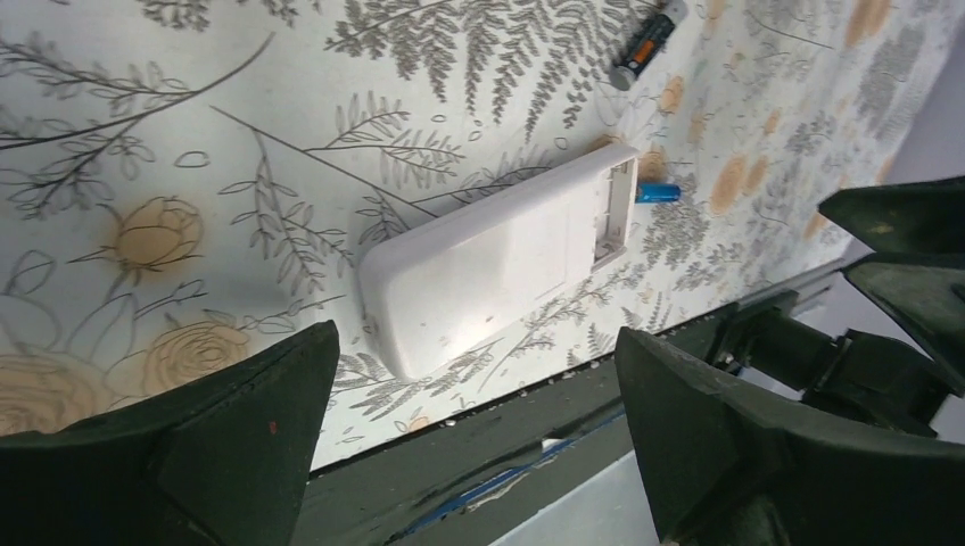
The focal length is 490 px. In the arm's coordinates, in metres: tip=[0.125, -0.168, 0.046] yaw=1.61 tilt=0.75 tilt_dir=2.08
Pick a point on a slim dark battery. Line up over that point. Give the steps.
Slim dark battery: pixel (632, 61)
Going straight down, the gripper lands at: (434, 306)
Offset right in the image: about 0.107 m
Offset up in the image: about 0.066 m
Image right, in the arm's axes = (cos(yaw), sin(yaw)) = (cos(1.61), sin(1.61)) = (-0.039, 0.999)
Image up, in the arm's axes = (-sin(yaw), cos(yaw)) = (-0.999, -0.039)
Move = offset right * image right + offset up * image up = 0.107 * (-0.039, 0.999) + 0.066 * (-0.999, -0.039) = (-0.070, 0.104) m
New position = tip + move = (0.125, -0.168) + (-0.070, 0.104) = (0.055, -0.064) m
Distance to move = sqrt((-0.070)^2 + 0.104^2) = 0.125 m
Lined up before moving (within 0.02 m)? 0.125 >= 0.02, so no
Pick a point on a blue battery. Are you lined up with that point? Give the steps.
Blue battery: pixel (651, 192)
Going straight down, the gripper lands at: (434, 306)
Offset right in the image: about 0.137 m
Offset up in the image: about 0.003 m
Image right, in the arm's axes = (cos(yaw), sin(yaw)) = (cos(1.61), sin(1.61)) = (-0.039, 0.999)
Image up, in the arm's axes = (-sin(yaw), cos(yaw)) = (-0.999, -0.039)
Move = offset right * image right + offset up * image up = 0.137 * (-0.039, 0.999) + 0.003 * (-0.999, -0.039) = (-0.008, 0.137) m
New position = tip + move = (0.125, -0.168) + (-0.008, 0.137) = (0.117, -0.031) m
Distance to move = sqrt((-0.008)^2 + 0.137^2) = 0.137 m
Lined up (within 0.02 m)? 0.137 >= 0.02, so no
